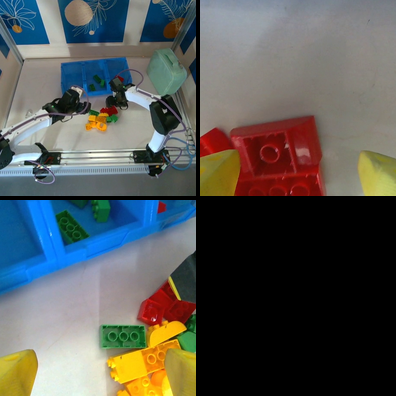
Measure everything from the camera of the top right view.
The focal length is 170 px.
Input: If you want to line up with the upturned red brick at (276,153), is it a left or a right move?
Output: left
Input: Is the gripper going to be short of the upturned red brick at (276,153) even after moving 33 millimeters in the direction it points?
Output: no
